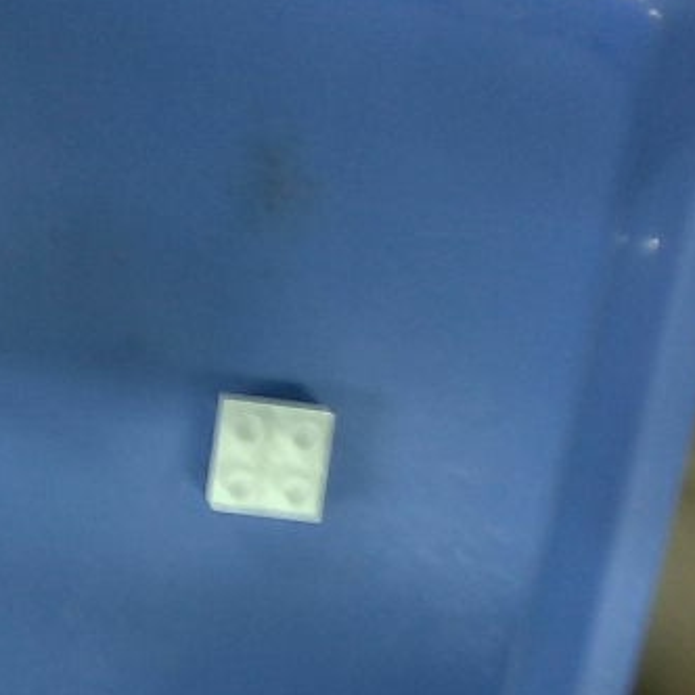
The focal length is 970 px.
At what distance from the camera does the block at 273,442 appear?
It's about 27.5 centimetres away.
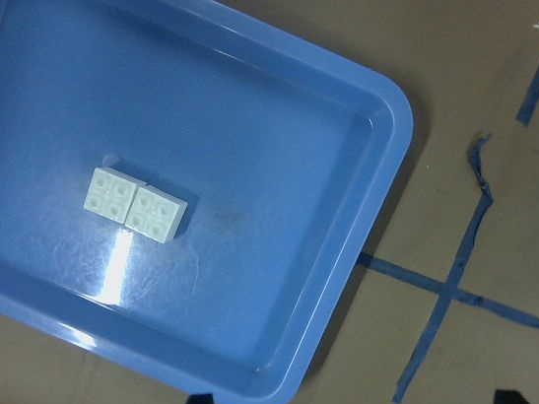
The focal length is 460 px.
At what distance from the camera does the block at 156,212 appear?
It's about 33.4 centimetres away.
